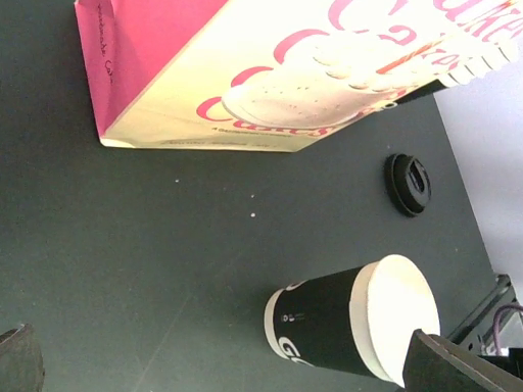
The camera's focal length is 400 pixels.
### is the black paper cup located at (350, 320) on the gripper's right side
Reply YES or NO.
YES

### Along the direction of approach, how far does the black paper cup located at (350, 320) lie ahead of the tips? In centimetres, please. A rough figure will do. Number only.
13

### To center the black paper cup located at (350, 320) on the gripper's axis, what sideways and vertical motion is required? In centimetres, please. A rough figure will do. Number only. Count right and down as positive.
(8, 10)

